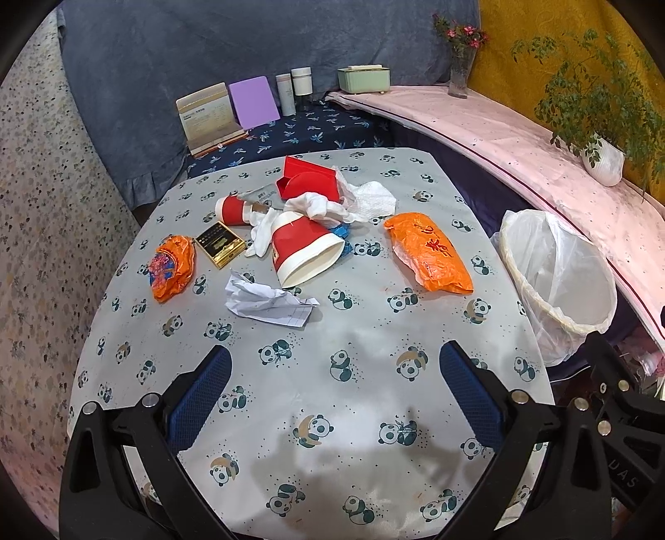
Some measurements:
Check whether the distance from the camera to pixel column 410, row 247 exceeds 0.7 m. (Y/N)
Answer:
N
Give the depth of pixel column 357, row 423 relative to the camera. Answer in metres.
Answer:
About 0.202 m from the camera.
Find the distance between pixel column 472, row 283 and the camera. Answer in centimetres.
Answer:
Depth: 27.5 cm.
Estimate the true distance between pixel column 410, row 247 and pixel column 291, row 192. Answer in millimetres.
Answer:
Just about 186 mm.
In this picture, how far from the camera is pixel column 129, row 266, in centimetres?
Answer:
37.4 cm or so.
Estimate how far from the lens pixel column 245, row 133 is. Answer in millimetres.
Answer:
Roughly 784 mm from the viewpoint.
